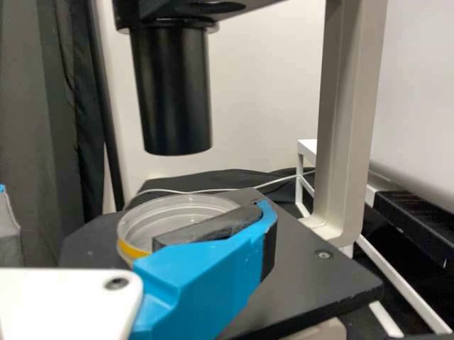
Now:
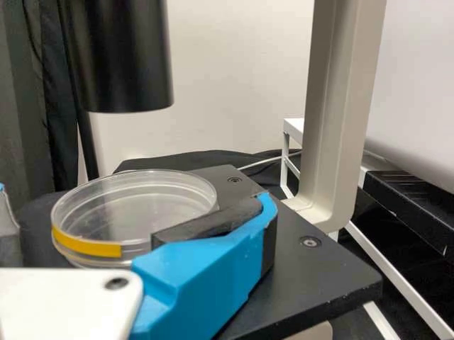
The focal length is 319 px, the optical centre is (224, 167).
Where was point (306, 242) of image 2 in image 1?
[320, 255]
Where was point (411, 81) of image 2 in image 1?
[411, 112]
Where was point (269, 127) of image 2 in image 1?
[283, 147]
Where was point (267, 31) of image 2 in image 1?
[281, 57]
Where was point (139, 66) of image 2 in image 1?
[190, 120]
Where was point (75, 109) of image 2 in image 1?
[103, 133]
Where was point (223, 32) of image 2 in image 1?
[239, 60]
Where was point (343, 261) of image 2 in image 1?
[350, 270]
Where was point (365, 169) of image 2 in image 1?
[374, 189]
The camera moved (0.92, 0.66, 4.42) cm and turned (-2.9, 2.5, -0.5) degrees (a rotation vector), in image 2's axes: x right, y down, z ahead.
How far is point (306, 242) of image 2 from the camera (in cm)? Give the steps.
Match in image 1: (320, 255)
Lens distortion: small
Corrected for the turn = (320, 255) rotated by (2.9, -2.5, 0.5) degrees = (303, 238)
Disparity in y = 238 - 242 = -4 px, too small to triangulate
Depth by eye ≈ 18.3 cm
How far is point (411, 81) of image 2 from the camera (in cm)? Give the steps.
Match in image 1: (411, 112)
Lens distortion: small
Corrected for the turn = (411, 112) rotated by (2.9, -2.5, 0.5) degrees = (395, 98)
Disparity in y = 98 - 81 = 17 px
Pixels from centre = 98 - 167 = -69 px
Depth = (focal length × move down - pixels from centre × move ahead) / disparity = (319 × 0.66 - (-69) × 4.42) / 17 = (210.54 - (-304.98)) / 17 = 515.52 / 17 = 30.3 cm
